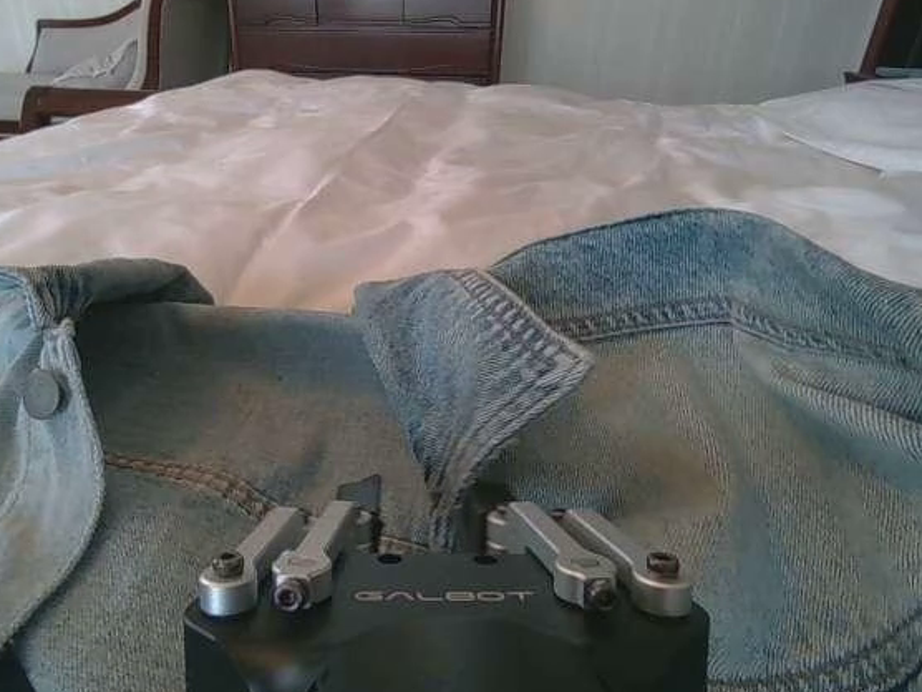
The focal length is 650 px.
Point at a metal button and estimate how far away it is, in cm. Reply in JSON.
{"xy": [42, 397], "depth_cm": 21.7}
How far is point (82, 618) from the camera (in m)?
0.174
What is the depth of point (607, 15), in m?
2.945
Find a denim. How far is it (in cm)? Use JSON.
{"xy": [196, 422], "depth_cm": 26.3}
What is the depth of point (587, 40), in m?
3.006
